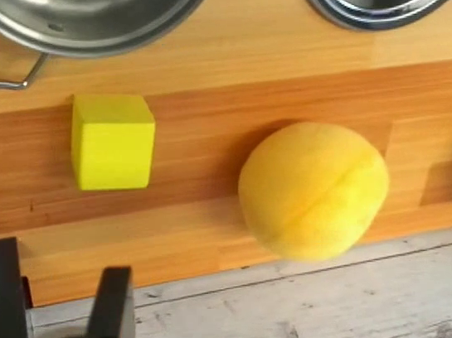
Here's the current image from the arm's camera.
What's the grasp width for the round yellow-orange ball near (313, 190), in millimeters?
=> About 60 mm across.
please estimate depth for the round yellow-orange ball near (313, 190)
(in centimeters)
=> 24.3 cm.
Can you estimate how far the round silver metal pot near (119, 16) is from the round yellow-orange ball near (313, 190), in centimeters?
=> Somewhere around 9.9 cm.
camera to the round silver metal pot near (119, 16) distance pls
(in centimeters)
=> Somewhere near 21.9 cm.
